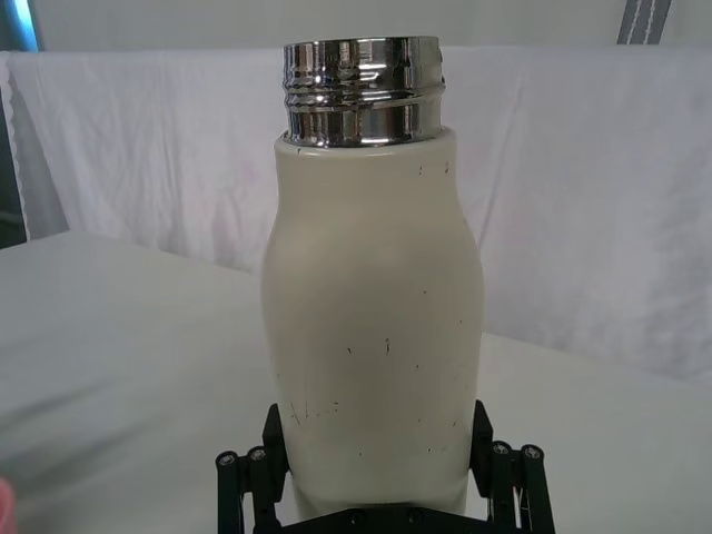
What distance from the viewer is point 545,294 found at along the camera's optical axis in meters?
0.536

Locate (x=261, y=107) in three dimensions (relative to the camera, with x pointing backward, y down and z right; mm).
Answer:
(-622, -238, -139)

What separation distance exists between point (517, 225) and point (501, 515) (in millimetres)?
432

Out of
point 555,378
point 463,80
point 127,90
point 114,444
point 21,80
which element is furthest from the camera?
point 21,80

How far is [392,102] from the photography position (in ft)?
0.343

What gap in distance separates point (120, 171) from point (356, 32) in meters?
0.492

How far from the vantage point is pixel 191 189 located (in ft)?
2.412

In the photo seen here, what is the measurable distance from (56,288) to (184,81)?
0.357 metres

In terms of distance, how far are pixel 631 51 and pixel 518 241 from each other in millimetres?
221

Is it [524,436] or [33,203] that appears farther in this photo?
[33,203]

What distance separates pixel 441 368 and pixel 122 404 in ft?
1.199

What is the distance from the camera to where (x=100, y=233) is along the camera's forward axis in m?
0.886

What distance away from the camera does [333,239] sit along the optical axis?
111 mm

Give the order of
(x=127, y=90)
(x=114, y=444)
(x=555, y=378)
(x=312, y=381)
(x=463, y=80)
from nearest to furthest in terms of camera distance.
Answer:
(x=312, y=381) → (x=114, y=444) → (x=555, y=378) → (x=463, y=80) → (x=127, y=90)

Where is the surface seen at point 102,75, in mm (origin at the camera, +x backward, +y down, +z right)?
(-735, -337, -435)

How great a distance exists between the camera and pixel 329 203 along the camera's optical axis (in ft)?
0.361

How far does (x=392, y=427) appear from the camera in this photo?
13.2 cm

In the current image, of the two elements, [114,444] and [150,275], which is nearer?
[114,444]

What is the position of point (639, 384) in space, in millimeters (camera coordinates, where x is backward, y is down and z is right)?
(-438, 112, 282)

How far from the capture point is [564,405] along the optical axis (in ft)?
1.332

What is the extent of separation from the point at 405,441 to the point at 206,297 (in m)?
0.504

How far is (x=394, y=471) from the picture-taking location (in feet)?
0.457

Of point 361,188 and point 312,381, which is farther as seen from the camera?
point 312,381
